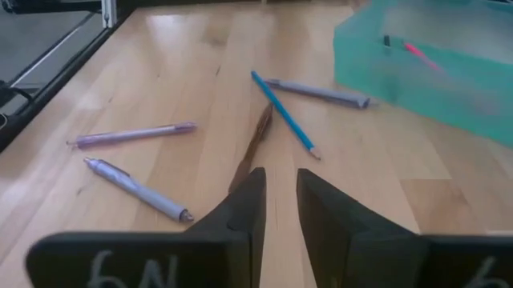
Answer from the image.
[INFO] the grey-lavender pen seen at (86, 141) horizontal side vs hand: left
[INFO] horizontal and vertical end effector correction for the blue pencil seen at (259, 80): left: 0.7 cm, then up: 1.1 cm
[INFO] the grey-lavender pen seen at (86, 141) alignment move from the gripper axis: left: 20.0 cm, then down: 4.3 cm
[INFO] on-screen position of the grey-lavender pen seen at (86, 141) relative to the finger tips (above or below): above
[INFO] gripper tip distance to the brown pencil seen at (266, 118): 19.6 cm
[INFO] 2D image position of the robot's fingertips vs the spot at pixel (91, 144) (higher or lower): lower
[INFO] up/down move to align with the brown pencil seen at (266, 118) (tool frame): down: 2.3 cm
